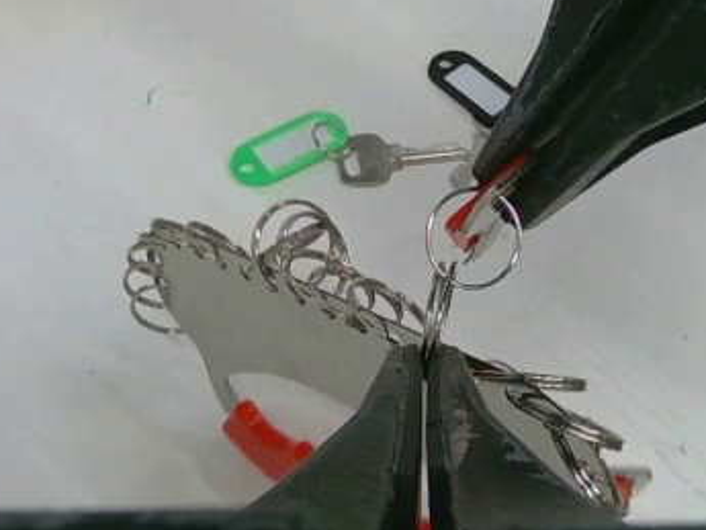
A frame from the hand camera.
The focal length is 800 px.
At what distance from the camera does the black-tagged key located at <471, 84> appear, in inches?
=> 13.2 inches.
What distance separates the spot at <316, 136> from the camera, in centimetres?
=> 32.0 centimetres from the camera.
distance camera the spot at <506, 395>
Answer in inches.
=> Estimated at 5.4 inches.
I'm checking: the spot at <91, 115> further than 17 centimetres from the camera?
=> yes
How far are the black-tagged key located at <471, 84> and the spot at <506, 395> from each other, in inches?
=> Somewhere around 8.7 inches.
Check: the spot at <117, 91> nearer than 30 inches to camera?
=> yes
